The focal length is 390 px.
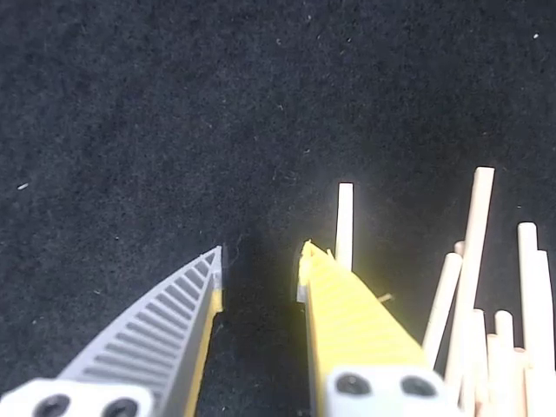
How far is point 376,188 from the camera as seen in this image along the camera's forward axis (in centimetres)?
14.0

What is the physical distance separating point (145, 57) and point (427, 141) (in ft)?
0.329

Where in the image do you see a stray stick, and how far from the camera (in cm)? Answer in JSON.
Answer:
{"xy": [345, 213], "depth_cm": 13.9}

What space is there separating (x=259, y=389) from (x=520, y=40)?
0.157 m

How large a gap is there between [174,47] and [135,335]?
8.9 centimetres

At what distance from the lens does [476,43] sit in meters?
0.142

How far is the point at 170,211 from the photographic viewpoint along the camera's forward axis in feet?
0.429

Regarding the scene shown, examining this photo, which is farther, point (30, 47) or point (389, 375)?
point (30, 47)

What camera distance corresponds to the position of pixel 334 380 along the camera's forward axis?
7.5cm

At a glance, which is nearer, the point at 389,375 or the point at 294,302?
the point at 389,375

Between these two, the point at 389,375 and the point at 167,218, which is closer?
the point at 389,375

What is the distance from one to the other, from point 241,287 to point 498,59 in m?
0.123

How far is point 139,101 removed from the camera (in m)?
0.127

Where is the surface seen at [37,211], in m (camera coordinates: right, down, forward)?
(-0.073, 0.003, 0.126)

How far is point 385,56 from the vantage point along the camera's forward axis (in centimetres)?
13.8

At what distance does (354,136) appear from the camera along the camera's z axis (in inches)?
5.42

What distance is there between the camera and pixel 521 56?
144 mm

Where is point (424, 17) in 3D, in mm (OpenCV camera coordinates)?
(55, -65, 139)
